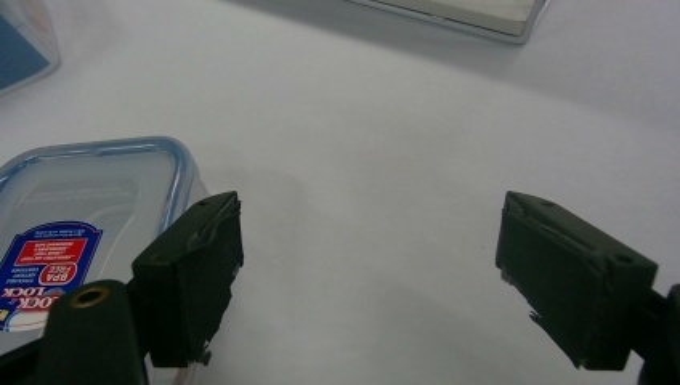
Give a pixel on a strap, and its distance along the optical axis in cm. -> strap not visible
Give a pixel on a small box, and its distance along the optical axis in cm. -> [85, 241], 13 centimeters
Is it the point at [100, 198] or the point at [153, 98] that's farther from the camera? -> the point at [153, 98]
